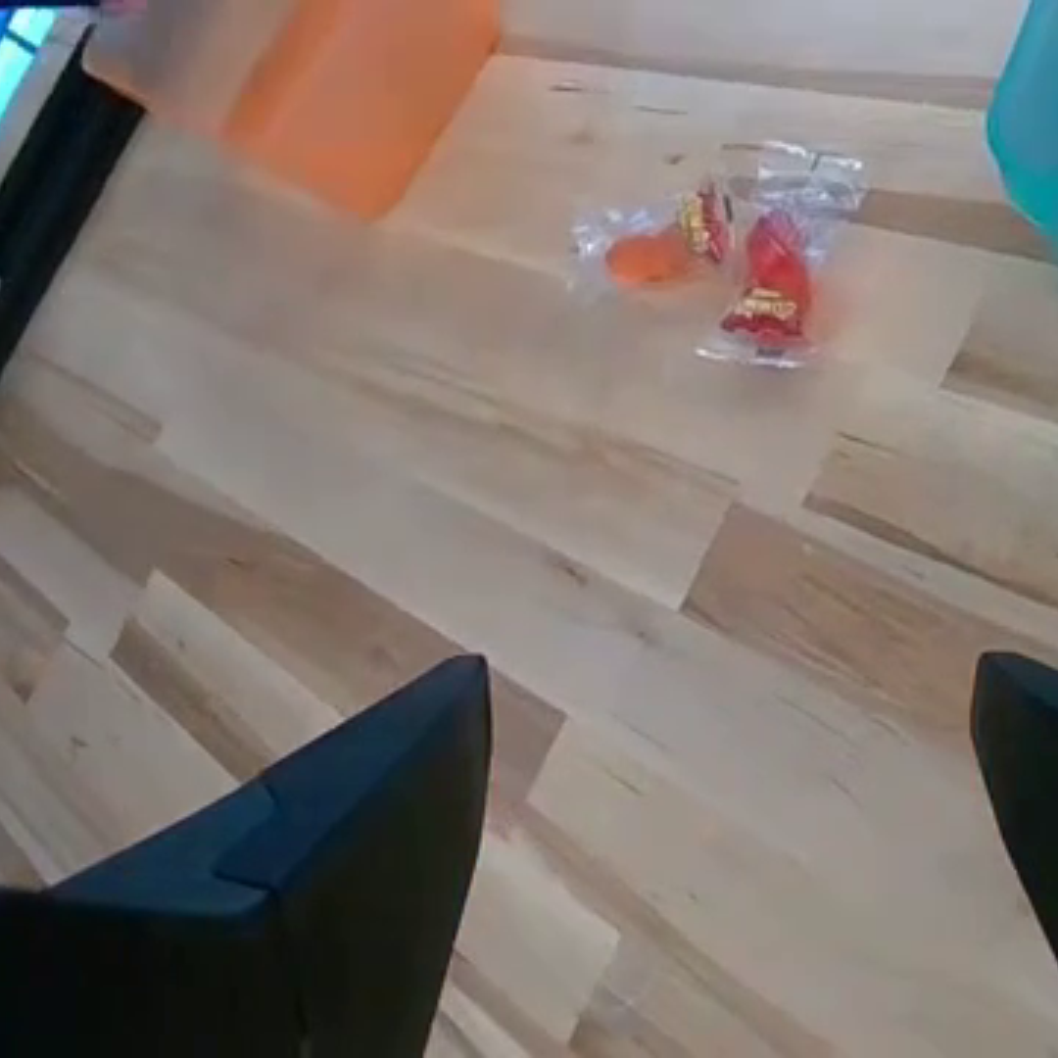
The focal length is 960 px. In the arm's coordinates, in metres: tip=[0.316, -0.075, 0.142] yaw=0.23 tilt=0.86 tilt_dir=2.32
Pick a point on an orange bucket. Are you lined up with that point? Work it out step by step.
Orange bucket: at (324, 83)
Spot straight below the gripper: (1014, 797)
Gap right in the image ≈ -0.210 m
Gap up in the image ≈ 0.272 m
Image right, in the arm's axes = (cos(yaw), sin(yaw)) = (cos(0.23), sin(0.23)) = (0.974, 0.228)
Image up, in the arm's axes = (-sin(yaw), cos(yaw)) = (-0.228, 0.974)
Move = gap right · image right + gap up · image up = -0.210 · (0.974, 0.228) + 0.272 · (-0.228, 0.974) = (-0.267, 0.217) m
Target = tip + move = (0.316, -0.075) + (-0.267, 0.217) = (0.049, 0.142) m
Distance to move = √((-0.267)² + 0.217²) = 0.344 m
Lined up (within 0.02 m)? 0.344 ≥ 0.02, so no
